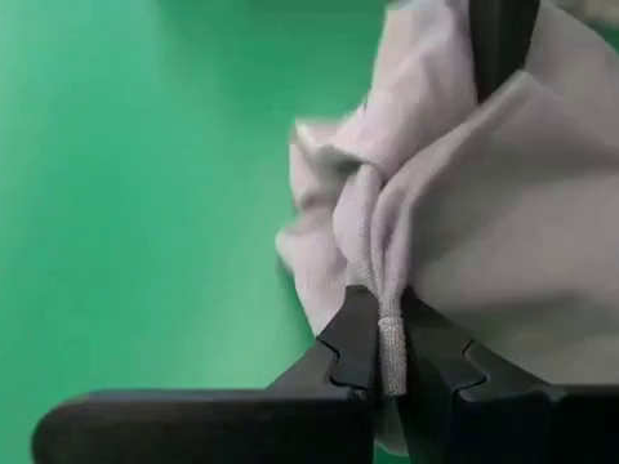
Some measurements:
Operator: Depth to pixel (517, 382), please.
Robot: 0.057 m
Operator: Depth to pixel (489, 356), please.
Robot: 0.066 m
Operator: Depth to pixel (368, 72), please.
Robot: 0.262 m
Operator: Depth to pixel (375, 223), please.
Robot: 0.109 m
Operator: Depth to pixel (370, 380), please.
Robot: 0.062 m
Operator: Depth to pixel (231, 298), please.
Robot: 0.168 m
